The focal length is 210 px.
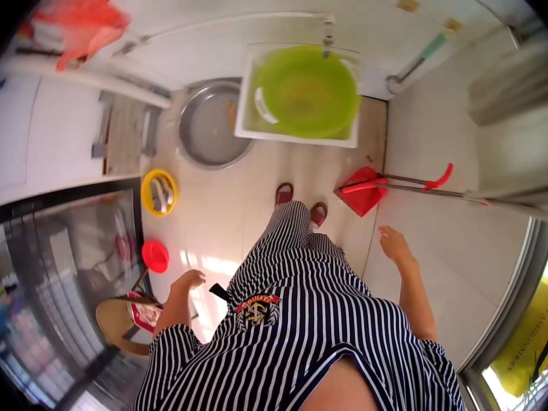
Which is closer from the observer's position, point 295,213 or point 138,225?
point 295,213

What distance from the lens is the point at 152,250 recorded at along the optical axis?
1487 millimetres

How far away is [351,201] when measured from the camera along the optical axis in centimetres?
118.1

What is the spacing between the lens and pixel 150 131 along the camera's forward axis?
123.1cm

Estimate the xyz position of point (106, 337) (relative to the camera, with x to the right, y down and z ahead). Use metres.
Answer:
(-1.270, 0.962, 0.940)

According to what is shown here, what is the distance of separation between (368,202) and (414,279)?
0.870m

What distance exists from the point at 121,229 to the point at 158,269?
47.2 cm

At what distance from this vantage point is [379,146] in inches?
44.42

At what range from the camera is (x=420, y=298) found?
0.325 metres

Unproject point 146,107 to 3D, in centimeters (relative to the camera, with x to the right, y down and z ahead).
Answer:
(-85.4, -66.2, 110.3)

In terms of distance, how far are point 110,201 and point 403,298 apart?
195.9 cm

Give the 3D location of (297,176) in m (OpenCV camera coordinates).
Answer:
(0.140, -0.170, 1.230)

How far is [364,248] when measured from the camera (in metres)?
1.243

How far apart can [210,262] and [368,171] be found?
123.1 centimetres

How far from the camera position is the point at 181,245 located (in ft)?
4.736

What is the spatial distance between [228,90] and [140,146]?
67.5 cm

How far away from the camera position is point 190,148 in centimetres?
118.0

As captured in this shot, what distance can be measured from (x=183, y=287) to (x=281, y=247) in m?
0.287

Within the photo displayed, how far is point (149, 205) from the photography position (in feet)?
4.108
